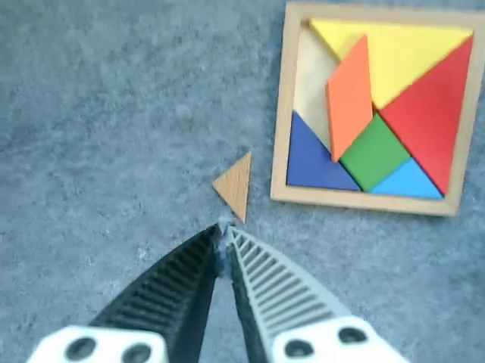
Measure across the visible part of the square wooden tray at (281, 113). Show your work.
True span ≈ 12.2 cm
Edge pixels: (277, 99), (475, 115)
Apparent span = √((475 − 277)² + (115 − 99)²) = 199 px
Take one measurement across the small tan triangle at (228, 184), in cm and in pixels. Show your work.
True span ≈ 2.4 cm
Edge pixels: (212, 183), (247, 187)
Apparent span = √((247 − 212)² + (187 − 183)²) = 35 px
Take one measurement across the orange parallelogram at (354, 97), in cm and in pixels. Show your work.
True span ≈ 2.7 cm
Edge pixels: (327, 99), (371, 96)
Apparent span = √((371 − 327)² + (99 − 96)²) = 44 px
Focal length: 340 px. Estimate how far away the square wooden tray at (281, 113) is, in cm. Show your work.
Distance from the camera = focal length × true span / apparent span = 340 × 12.2 / 199 = 20.8 cm
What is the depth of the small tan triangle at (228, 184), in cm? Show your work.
Distance from the camera = focal length × true span / apparent span = 340 × 2.4 / 35 = 23.3 cm
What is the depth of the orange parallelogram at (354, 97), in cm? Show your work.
Distance from the camera = focal length × true span / apparent span = 340 × 2.7 / 44 = 20.9 cm
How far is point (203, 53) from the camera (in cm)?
22.4
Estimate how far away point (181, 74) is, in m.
0.227
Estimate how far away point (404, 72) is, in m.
0.209
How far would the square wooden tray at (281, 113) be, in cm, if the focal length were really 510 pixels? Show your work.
Distance from the camera = focal length × true span / apparent span = 510 × 12.2 / 199 = 31.3 cm
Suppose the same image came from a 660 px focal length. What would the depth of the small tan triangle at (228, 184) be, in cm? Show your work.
Distance from the camera = focal length × true span / apparent span = 660 × 2.4 / 35 = 45.3 cm
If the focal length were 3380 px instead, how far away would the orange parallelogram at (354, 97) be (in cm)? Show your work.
Distance from the camera = focal length × true span / apparent span = 3380 × 2.7 / 44 = 207.4 cm
